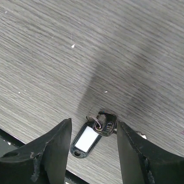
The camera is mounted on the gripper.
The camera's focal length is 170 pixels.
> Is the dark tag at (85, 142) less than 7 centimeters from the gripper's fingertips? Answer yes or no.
Yes
